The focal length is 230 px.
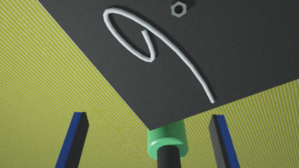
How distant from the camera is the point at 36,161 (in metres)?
1.982

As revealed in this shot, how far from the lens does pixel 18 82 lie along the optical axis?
55.58 inches

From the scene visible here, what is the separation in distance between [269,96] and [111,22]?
1449mm

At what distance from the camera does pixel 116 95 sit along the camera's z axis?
4.863ft

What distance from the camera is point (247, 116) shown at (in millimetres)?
1613

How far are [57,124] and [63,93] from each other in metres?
0.332

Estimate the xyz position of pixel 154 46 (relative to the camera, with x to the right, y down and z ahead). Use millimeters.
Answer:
(8, -58, 347)

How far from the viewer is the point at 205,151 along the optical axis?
6.203 feet

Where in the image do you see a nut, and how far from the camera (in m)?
(180,12), 0.306 m

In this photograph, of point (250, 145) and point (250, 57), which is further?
point (250, 145)

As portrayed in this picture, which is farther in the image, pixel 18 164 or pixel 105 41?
pixel 18 164

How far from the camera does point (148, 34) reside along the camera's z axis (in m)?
0.334

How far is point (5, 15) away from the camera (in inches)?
44.69

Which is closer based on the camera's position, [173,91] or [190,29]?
[190,29]

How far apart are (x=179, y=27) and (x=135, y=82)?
0.124 m

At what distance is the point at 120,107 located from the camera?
5.100 ft

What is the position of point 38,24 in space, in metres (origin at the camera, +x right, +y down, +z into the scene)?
(-0.576, -0.305, 1.166)

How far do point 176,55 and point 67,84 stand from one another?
3.942 ft
